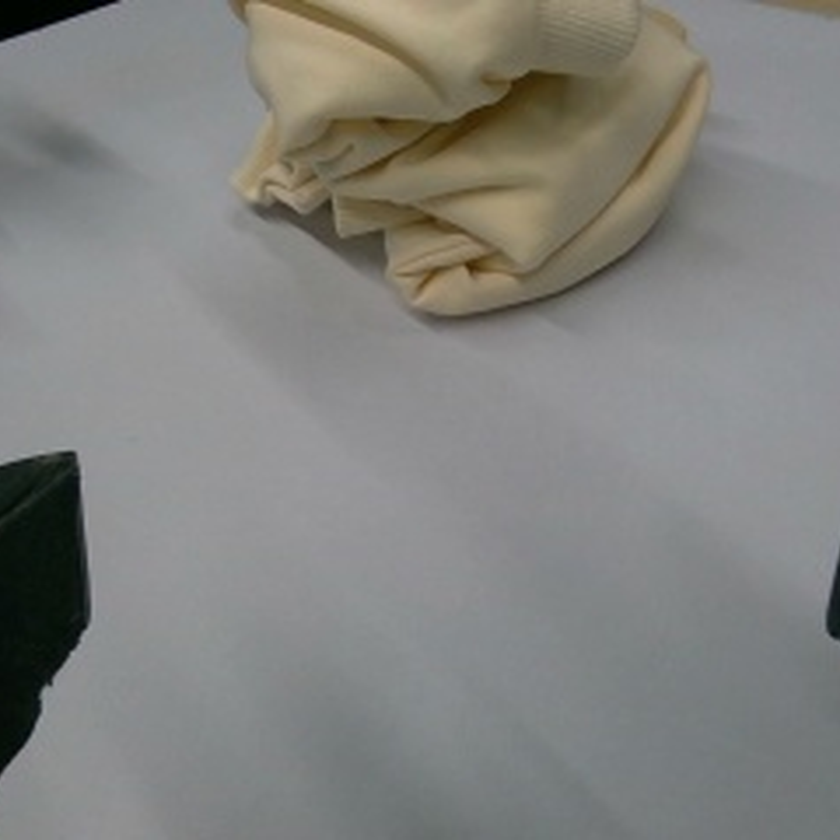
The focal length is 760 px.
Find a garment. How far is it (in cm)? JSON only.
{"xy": [498, 148], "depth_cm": 20.1}
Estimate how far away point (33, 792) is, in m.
0.148
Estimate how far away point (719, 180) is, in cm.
27.0
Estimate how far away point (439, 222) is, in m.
0.223
